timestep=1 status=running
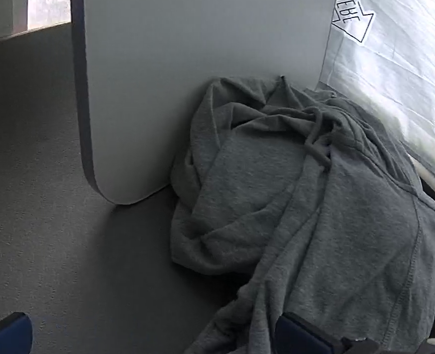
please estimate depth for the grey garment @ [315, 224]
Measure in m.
Somewhere near 0.234 meters.
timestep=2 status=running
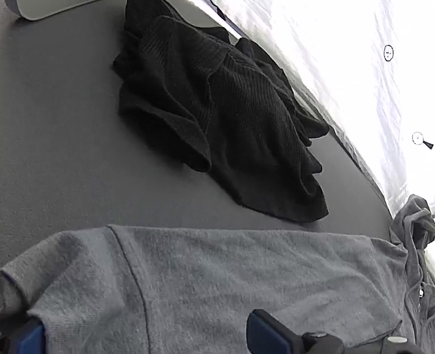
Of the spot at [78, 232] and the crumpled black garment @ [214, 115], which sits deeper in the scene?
I think the crumpled black garment @ [214, 115].
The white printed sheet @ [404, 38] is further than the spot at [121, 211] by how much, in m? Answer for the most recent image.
Around 0.339 meters deeper.
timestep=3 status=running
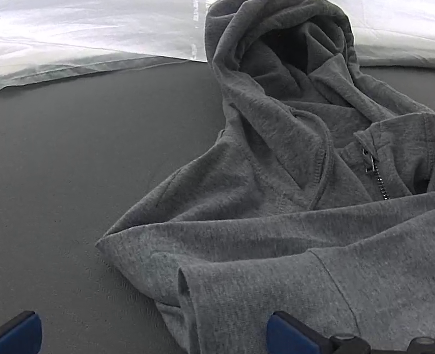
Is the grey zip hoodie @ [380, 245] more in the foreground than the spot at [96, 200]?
Yes
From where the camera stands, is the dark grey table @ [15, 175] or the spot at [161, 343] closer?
That's the spot at [161, 343].
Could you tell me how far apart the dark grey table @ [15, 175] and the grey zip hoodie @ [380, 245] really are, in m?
Roughly 0.261 meters in a straight line.
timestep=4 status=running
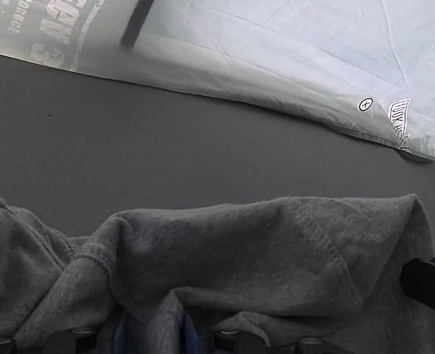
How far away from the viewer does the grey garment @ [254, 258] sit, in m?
Roughly 0.137 meters from the viewpoint.
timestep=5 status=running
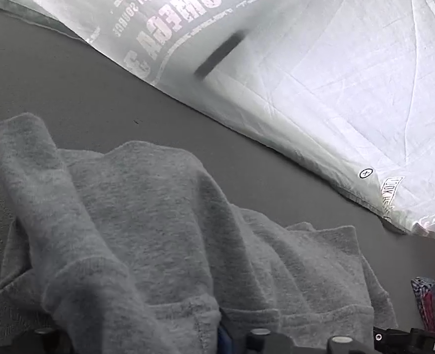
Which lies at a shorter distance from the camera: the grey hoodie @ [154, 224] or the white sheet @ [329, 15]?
The grey hoodie is in front.
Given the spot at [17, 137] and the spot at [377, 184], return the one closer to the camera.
The spot at [17, 137], it seems.
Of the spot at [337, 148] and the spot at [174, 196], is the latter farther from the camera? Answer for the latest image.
No
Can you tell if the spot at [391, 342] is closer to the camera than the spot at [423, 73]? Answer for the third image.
Yes
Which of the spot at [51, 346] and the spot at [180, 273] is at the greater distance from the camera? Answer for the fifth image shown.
The spot at [180, 273] is the more distant one.
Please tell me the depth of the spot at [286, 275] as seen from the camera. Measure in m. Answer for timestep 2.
It's about 0.304 meters away.
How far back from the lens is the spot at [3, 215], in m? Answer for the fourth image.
That's 0.096 meters.
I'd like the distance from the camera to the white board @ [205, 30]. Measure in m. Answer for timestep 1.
Estimated at 0.254 meters.
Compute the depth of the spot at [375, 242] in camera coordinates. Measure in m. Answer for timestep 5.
The spot at [375, 242] sits about 0.590 meters away.
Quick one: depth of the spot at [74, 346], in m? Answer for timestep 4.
That's 0.081 meters.
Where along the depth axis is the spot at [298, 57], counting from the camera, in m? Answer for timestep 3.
Approximately 0.348 meters.
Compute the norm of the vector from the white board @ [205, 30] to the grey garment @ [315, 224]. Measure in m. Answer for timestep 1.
The distance is about 0.153 meters.
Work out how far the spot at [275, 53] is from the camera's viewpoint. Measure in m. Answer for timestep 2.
Its depth is about 0.619 meters.
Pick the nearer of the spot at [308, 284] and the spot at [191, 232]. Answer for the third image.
The spot at [308, 284], by the look of it.
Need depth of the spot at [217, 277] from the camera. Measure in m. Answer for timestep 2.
I'd estimate 0.238 meters.
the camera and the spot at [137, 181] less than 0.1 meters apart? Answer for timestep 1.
No
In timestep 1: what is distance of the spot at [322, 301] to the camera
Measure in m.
I'd estimate 0.216 meters.
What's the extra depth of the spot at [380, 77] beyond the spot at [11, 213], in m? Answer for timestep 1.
Roughly 0.236 meters.
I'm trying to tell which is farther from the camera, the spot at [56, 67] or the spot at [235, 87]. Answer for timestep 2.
The spot at [235, 87], I'd say.
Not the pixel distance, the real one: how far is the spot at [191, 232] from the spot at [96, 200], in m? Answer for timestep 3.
~0.081 meters
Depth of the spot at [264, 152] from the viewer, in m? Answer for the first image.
I'd say 0.277 meters.
